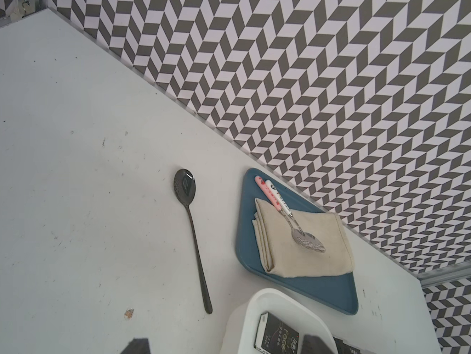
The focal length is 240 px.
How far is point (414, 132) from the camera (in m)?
0.468
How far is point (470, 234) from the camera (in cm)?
62.7
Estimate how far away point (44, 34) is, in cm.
39.7
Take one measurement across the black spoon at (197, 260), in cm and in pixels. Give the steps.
Physical size ≈ 21.3 cm
Edge pixels: (181, 169), (207, 313)
Size in the image = sqrt((207 - 181)^2 + (313 - 169)^2) = 146 px
